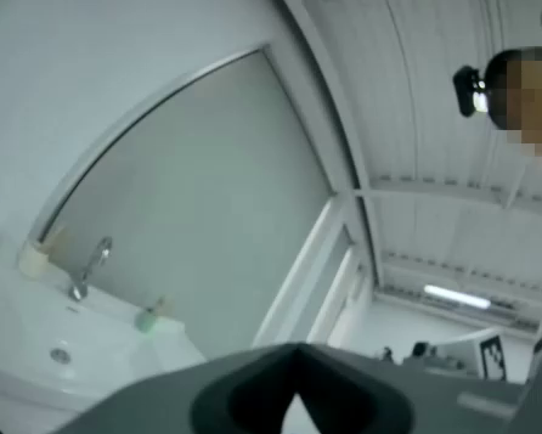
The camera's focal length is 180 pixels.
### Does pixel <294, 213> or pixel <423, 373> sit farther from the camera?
pixel <294, 213>

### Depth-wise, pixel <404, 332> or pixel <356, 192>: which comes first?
pixel <356, 192>

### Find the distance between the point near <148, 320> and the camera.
roughly 0.58 m

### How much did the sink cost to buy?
Can't tell from the photo.

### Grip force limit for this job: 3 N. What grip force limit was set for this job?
The grip force limit is 3 N.

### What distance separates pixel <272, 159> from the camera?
roughly 1.35 m

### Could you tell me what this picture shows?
It is a tilted wide-angle view of a white sink with a metal tap beside a large frosted or greyish panel, under a white ribbed ceiling, with dark gripper parts along the bottom edge and part of a person's head at the right.

